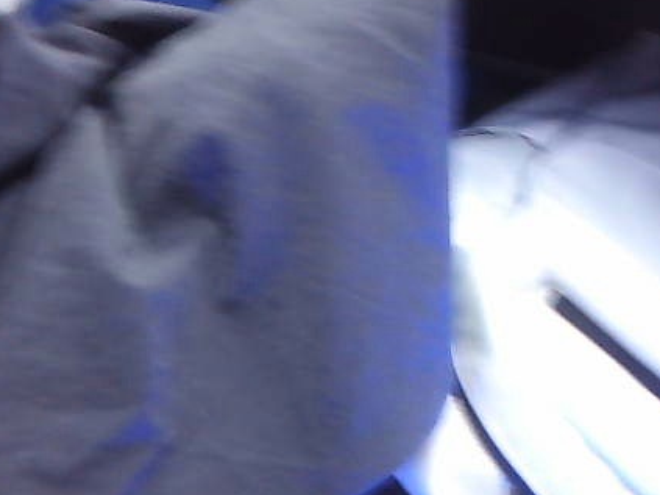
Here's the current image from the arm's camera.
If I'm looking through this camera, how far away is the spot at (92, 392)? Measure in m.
0.227 metres
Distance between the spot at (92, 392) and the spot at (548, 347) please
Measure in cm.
17.3 centimetres
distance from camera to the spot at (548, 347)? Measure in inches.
11.2 inches
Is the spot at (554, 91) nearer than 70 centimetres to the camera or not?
yes
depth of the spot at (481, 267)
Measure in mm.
301 millimetres
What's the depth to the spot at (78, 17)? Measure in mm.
336 millimetres
